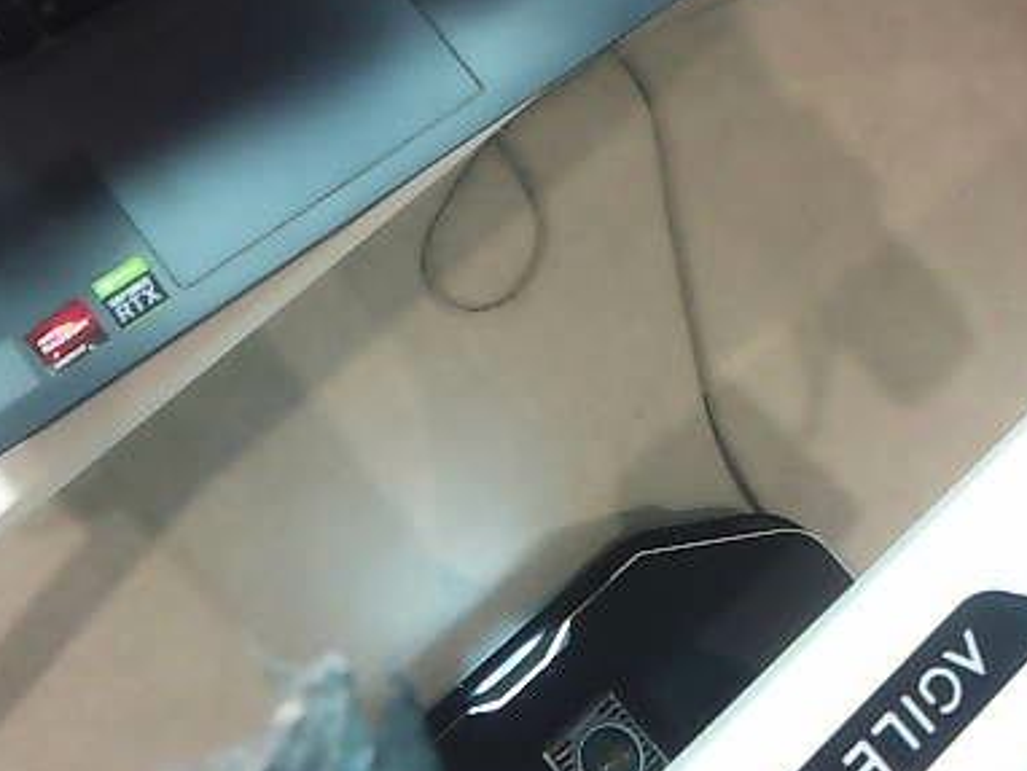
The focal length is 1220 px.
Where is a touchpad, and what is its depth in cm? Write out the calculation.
Pixel: (291, 79)
Edge pixels: (117, 193), (408, 0)
Span in the image = sqrt((408 - 117)**2 + (193 - 0)**2) = 349 px
True span ~ 11.7 cm
Depth = focal length * true span / span in the image = 1220 * 11.7 / 349 = 40.9 cm
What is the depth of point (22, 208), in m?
0.38
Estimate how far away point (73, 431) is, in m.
0.38
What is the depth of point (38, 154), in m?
0.39
